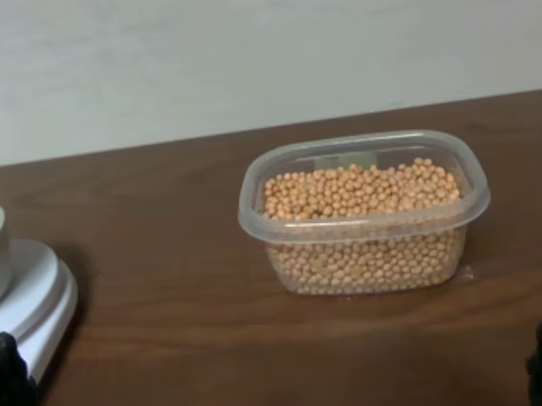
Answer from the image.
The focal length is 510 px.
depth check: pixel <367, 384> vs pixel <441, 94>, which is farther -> Pixel <441, 94>.
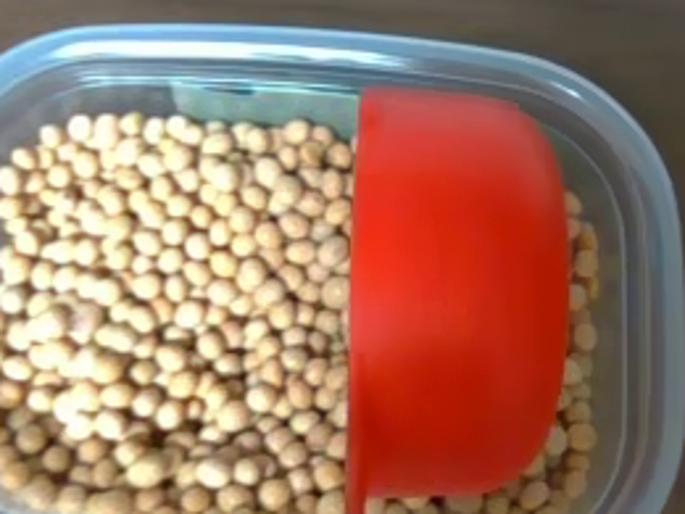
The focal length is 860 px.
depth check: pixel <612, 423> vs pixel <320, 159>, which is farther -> Pixel <320, 159>.
